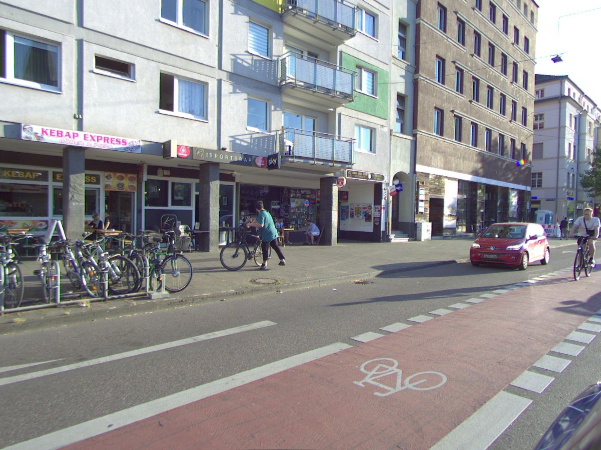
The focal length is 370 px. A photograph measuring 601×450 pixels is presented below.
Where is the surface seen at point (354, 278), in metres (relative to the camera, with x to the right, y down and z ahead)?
(1.40, 1.35, 9.81)

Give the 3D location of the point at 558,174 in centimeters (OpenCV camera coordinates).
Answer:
(2991, -573, 4507)

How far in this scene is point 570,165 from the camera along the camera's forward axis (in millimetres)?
44841

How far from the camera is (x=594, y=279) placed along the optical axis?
9797 millimetres

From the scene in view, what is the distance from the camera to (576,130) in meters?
46.5

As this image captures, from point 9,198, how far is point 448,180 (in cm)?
2360

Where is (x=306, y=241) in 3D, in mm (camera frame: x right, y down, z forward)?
(255, 749, 17648)

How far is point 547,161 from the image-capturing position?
150ft

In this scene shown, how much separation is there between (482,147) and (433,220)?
24.3 ft

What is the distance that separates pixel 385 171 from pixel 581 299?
13073 mm

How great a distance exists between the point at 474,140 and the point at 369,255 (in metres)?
18.9

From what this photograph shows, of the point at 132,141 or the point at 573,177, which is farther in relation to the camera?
the point at 573,177

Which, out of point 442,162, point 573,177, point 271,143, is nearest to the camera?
point 271,143

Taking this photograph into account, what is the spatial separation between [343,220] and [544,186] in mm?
35797

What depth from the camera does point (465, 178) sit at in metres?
27.0

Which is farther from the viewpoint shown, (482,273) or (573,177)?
(573,177)

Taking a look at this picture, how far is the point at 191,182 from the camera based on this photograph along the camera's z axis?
15.0 meters

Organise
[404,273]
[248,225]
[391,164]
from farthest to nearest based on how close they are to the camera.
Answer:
[391,164], [404,273], [248,225]

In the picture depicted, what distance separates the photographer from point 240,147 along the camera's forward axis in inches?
538

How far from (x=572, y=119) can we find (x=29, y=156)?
175ft

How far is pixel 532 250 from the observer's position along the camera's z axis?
12430 millimetres

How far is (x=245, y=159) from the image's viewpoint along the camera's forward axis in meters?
13.7

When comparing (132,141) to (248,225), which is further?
(132,141)
